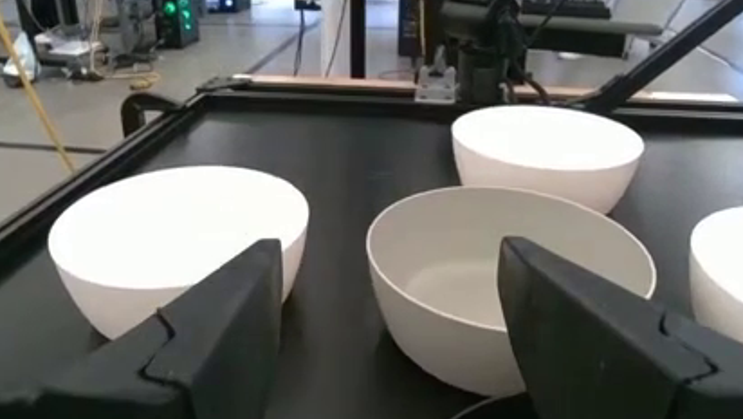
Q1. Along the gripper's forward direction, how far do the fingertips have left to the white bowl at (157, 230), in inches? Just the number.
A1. 11.4

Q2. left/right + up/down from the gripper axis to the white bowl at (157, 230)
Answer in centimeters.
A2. 14.5 left; 13.5 down

